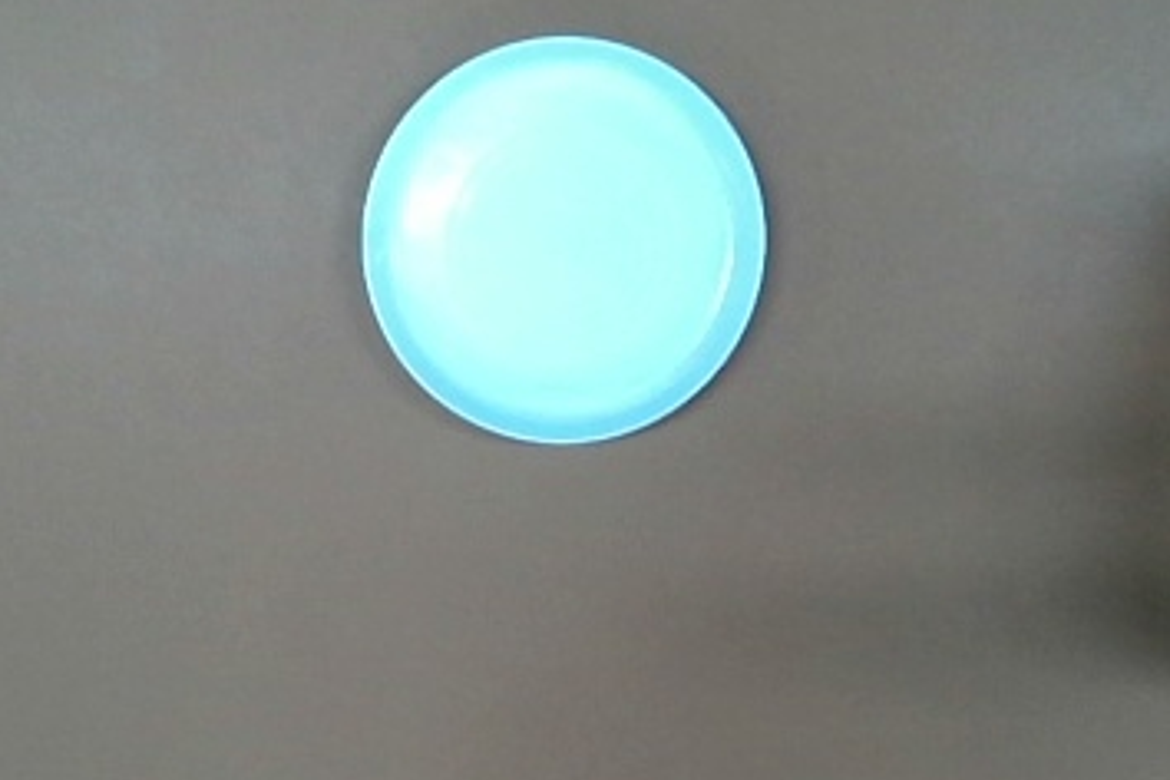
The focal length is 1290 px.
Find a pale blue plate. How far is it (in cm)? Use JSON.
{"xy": [563, 223], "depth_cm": 60.0}
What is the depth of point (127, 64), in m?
0.607
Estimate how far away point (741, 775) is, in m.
0.640
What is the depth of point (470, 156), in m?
0.597
